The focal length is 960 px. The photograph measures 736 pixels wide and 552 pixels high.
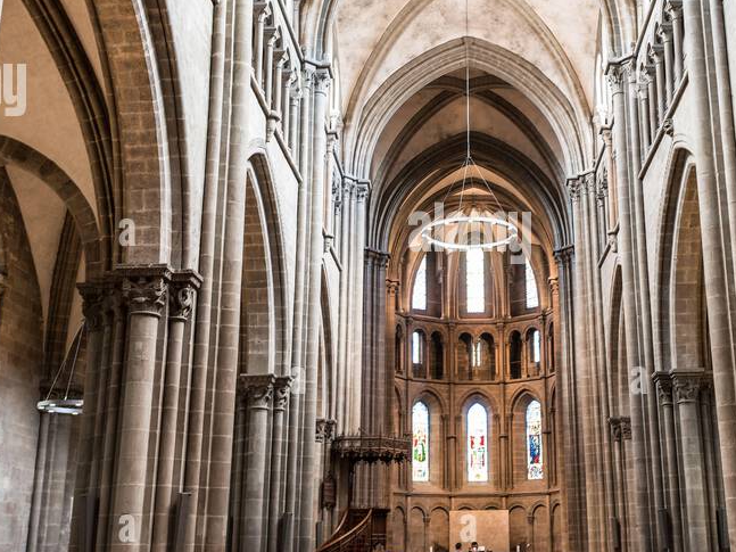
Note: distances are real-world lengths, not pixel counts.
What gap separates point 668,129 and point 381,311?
23.1 m

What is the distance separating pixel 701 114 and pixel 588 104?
628 inches

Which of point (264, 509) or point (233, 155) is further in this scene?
point (264, 509)

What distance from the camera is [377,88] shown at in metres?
34.1

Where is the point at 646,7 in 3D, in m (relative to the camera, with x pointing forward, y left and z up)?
(22.84, -6.75, 6.50)

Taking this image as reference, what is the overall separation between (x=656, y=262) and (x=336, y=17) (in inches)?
552

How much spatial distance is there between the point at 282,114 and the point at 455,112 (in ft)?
60.9

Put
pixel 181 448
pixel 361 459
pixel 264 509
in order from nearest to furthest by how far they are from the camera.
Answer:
pixel 181 448, pixel 264 509, pixel 361 459

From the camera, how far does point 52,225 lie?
2244 centimetres

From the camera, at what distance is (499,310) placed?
51701mm

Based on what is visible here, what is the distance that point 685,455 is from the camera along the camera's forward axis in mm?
20704

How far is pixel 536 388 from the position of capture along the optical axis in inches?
1943

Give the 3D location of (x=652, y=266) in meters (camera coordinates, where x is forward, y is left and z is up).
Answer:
(22.17, -6.70, 0.22)

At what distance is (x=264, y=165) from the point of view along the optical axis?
19.6 metres

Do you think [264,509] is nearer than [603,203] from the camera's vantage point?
Yes

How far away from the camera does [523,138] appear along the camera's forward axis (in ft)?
132

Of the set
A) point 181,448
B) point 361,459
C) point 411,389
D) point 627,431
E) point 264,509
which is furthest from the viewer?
point 411,389

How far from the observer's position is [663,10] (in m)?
20.2

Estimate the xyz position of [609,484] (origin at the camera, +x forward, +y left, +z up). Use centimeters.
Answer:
(3125, -800, -691)

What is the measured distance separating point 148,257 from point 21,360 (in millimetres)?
9874

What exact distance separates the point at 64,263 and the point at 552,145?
2044cm

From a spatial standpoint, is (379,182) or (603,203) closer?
(603,203)

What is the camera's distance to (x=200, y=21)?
1529 centimetres
